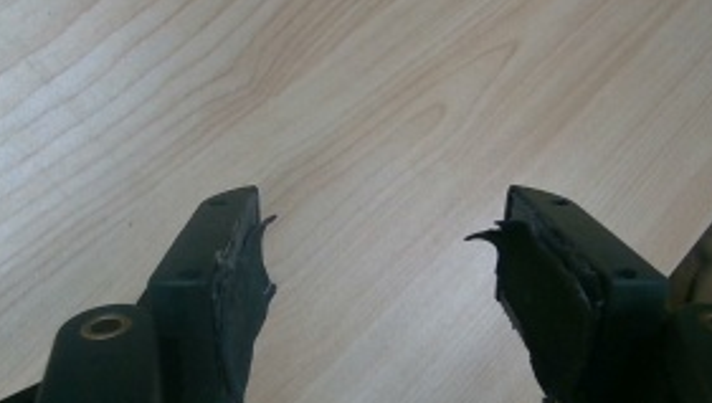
What distance separates the surface at (695, 310) from the light wooden table at pixel (186, 74)? A rough figure will do. Reply in plain English.
=> About 19 cm, straight-line.
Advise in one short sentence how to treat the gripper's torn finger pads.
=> Replace or trim the torn pads before gripping anything delicate.
How much distance separates the camera from the surface at (330, 389)? A rough figure will do. Reply in plain English.
=> 20 cm from the camera.
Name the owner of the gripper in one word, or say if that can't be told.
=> Unknown
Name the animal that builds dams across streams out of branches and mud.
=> The beaver
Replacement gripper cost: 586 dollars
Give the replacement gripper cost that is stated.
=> 586 dollars
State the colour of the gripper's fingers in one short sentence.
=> The gripper's fingers are black.
How far is the light wooden table at pixel (186, 74) from me, looking through this camera? A rough figure will do. Reply in plain English.
=> 21 cm from the camera.
